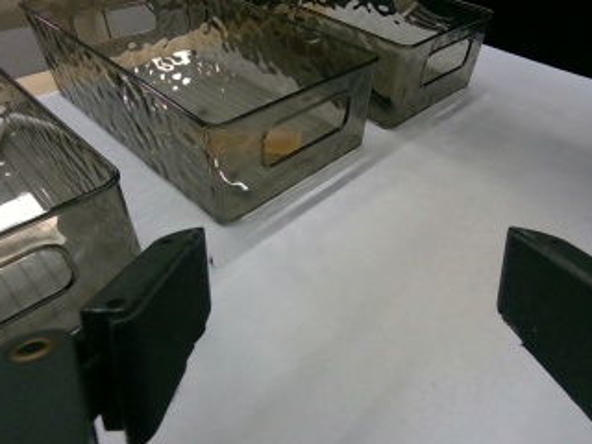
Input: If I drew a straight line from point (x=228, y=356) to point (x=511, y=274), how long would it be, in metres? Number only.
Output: 0.153
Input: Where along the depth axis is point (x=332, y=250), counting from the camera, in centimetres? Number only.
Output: 25.7
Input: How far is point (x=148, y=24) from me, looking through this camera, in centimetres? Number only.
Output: 42.3
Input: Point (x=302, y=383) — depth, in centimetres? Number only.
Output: 19.5
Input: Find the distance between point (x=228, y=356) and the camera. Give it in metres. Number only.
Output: 0.204
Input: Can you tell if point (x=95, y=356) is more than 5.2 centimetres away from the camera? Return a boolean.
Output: true
